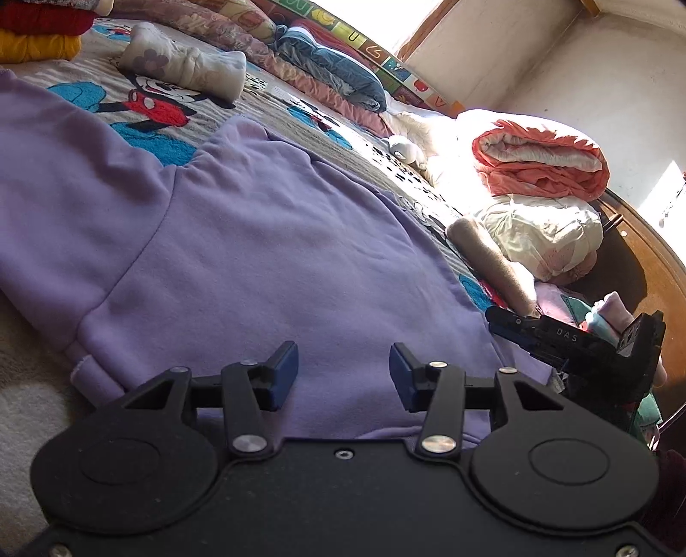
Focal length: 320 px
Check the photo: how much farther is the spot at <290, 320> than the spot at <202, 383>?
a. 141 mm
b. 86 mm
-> b. 86 mm
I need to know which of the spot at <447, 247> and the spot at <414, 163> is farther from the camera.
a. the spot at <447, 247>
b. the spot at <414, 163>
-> b. the spot at <414, 163>
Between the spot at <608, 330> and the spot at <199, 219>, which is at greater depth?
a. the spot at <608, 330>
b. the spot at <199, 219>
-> a. the spot at <608, 330>
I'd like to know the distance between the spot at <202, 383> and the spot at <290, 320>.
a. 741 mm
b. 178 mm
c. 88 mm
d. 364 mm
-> c. 88 mm
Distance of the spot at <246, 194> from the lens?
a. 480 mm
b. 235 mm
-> b. 235 mm
